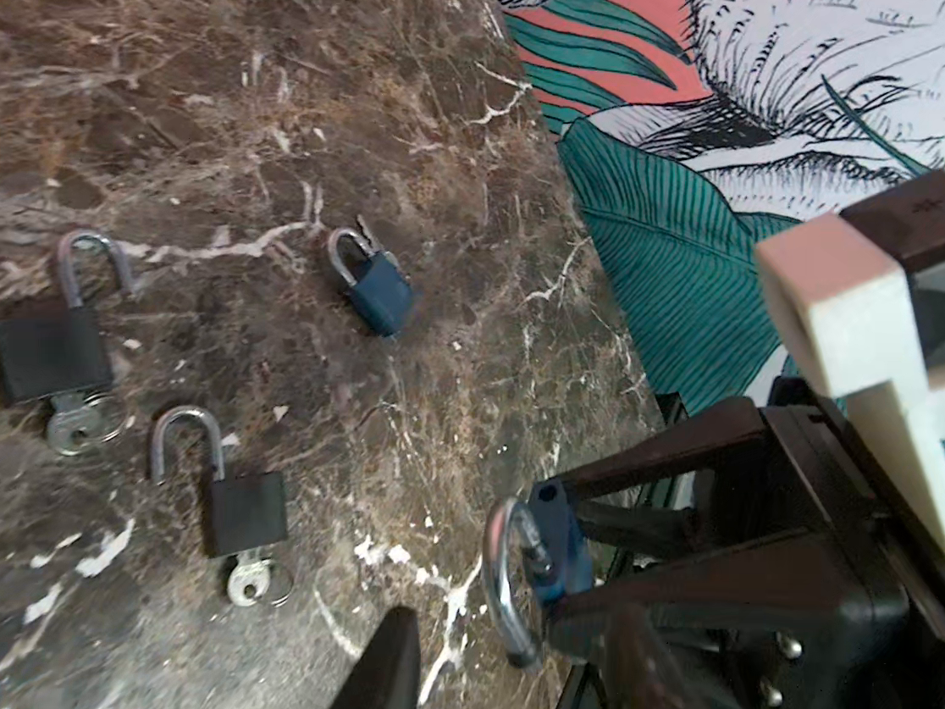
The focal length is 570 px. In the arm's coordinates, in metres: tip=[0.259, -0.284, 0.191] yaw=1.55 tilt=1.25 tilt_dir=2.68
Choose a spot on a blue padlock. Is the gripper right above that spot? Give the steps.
Blue padlock: pixel (378, 293)
Going straight down, the gripper lands at: (59, 669)
Gap right in the picture: about 0.093 m
Gap up in the picture: about 0.177 m
Picture right, in the arm's axes = (cos(yaw), sin(yaw)) = (cos(1.55), sin(1.55)) = (0.021, 1.000)
Picture up, in the arm's axes = (-sin(yaw), cos(yaw)) = (-1.000, 0.021)
Move = gap right * picture right + gap up * picture up = 0.093 * (0.021, 1.000) + 0.177 * (-1.000, 0.021) = (-0.175, 0.097) m
New position = tip + move = (0.259, -0.284) + (-0.175, 0.097) = (0.084, -0.187) m
Distance to move = sqrt((-0.175)^2 + 0.097^2) = 0.200 m
Lined up (within 0.02 m)? 0.200 >= 0.02, so no
